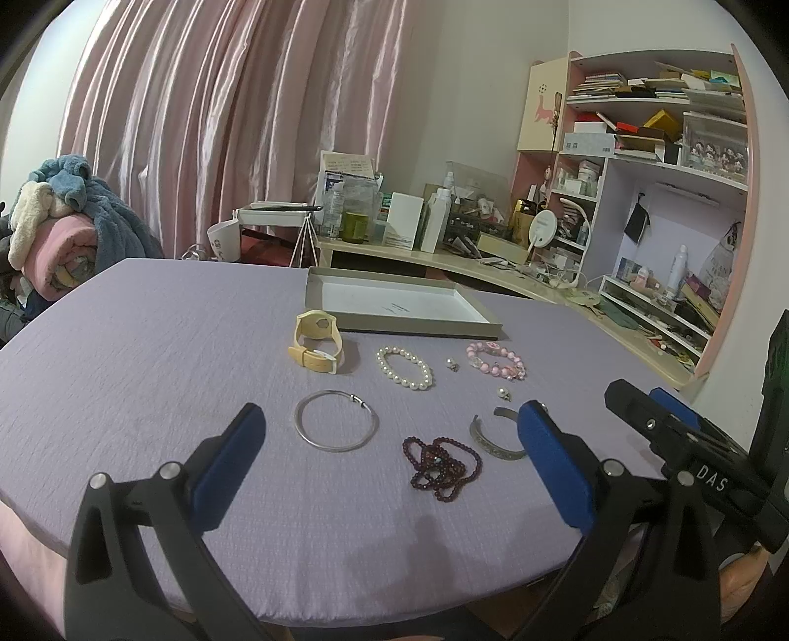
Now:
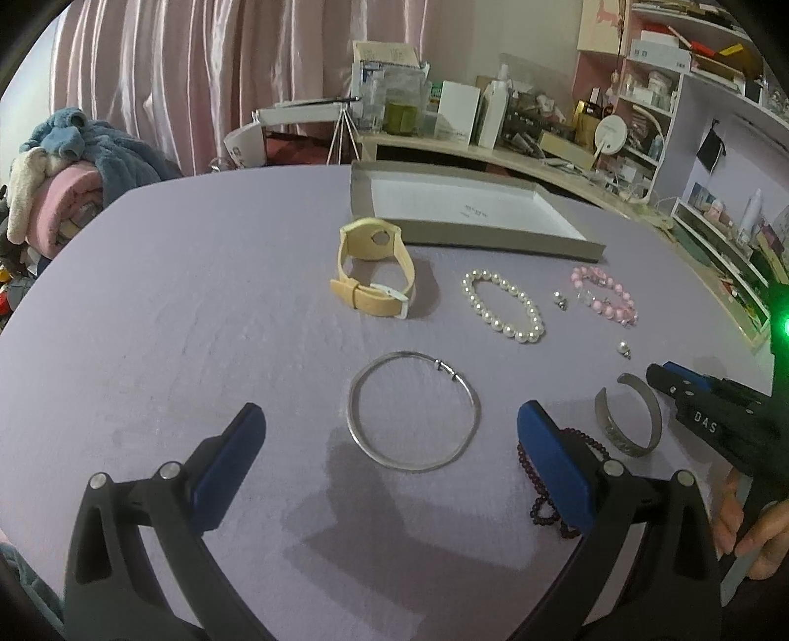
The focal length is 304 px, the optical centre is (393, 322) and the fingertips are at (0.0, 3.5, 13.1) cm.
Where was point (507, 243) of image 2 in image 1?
[419, 329]
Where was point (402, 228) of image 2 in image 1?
[338, 318]
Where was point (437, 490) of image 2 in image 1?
[345, 463]
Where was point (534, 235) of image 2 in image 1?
[442, 322]
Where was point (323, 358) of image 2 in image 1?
[281, 391]
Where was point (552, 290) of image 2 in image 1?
[446, 359]
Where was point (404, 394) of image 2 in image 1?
[329, 412]
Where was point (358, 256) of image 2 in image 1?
[308, 336]
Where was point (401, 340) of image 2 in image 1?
[330, 385]
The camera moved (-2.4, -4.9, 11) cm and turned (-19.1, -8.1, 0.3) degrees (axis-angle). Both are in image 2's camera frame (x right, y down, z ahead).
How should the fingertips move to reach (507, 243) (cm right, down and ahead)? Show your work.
Match in image 1: (419, 329)
Lens distortion: too large to triangulate
Depth by eye ≈ 27.9 cm
Right of the camera ≈ 11.4 cm
Down from the camera ≈ -7.8 cm
Offset = (right, down, depth) - fingertips = (11.4, -7.8, 27.9) - (0.0, 3.5, 13.1) = (11.4, -11.3, 14.8) cm
Would the fingertips close on that exact spot? no
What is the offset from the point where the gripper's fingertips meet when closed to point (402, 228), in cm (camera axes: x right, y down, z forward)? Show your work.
Match in image 1: (338, 318)
Lens distortion: too large to triangulate
Depth by eye ≈ 25.8 cm
Right of the camera ≈ 0.8 cm
Down from the camera ≈ -8.3 cm
Offset = (right, down, depth) - fingertips = (0.8, -8.3, 25.8) - (0.0, 3.5, 13.1) = (0.8, -11.8, 12.7) cm
Would the fingertips close on that exact spot? no
